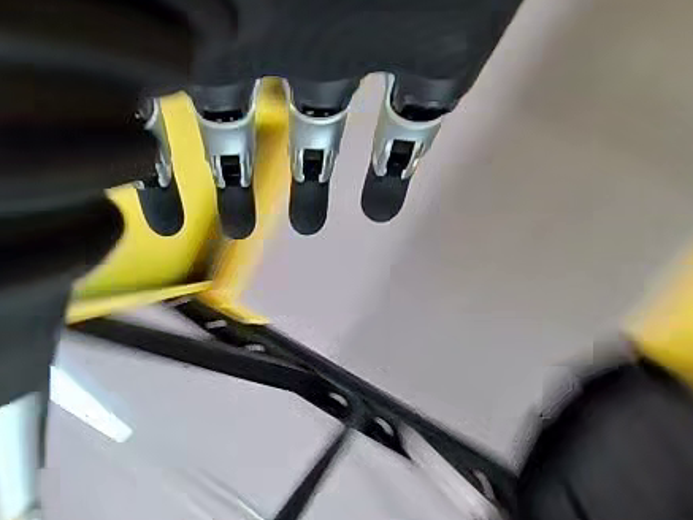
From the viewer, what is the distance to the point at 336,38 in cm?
8.0

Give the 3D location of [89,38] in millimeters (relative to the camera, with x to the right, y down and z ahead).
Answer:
(-26, -22, 50)

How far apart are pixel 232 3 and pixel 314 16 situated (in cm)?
1.5

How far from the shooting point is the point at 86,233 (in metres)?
0.059

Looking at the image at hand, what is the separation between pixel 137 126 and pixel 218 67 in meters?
0.025

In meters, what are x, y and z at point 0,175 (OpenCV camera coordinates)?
(-0.034, -0.009, 0.046)

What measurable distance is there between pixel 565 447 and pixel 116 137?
38.0cm

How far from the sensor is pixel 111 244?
6.4 cm

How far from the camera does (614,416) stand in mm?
338

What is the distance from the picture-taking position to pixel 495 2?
0.266ft

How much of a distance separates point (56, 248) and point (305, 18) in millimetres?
47

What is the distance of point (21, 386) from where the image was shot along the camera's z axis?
0.061m

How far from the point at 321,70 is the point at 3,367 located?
0.066 meters

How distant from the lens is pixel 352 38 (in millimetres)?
81

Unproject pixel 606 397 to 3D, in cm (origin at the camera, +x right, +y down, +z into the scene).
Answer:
(16.9, 9.2, 35.6)

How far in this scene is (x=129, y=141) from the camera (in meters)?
0.059

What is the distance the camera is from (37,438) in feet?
0.224
